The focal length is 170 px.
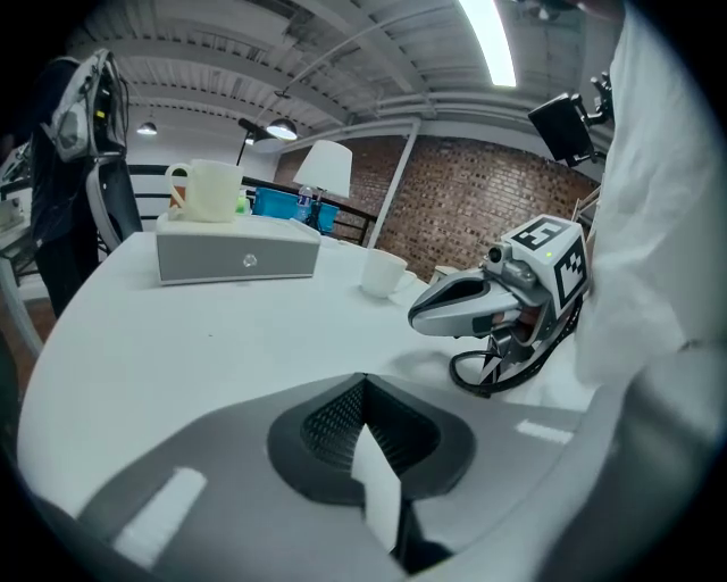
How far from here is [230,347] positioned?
0.127 metres

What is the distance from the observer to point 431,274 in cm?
211.3

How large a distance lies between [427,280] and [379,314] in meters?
2.041

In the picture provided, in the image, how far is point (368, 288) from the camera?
1.086 ft

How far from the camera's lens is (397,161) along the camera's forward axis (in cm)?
226.0

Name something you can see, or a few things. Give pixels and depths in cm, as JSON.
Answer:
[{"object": "loose cup", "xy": [383, 274], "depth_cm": 30.7}, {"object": "tray", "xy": [236, 251], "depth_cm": 20.0}]

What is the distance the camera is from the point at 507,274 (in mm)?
145

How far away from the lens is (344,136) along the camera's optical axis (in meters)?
2.883

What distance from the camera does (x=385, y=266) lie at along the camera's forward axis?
30.0 cm

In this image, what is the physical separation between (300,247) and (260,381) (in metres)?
0.214

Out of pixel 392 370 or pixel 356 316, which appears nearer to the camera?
pixel 392 370

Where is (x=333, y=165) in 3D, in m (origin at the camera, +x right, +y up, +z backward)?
(-0.105, 0.433, -0.509)

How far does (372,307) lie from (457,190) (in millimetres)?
2246

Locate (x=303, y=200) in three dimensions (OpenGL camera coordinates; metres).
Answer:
(-0.264, 0.398, -0.681)

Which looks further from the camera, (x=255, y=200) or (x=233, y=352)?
(x=255, y=200)

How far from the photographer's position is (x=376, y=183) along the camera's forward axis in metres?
2.550

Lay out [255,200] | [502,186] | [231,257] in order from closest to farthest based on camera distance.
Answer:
[231,257], [255,200], [502,186]

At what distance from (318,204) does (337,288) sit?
476 millimetres
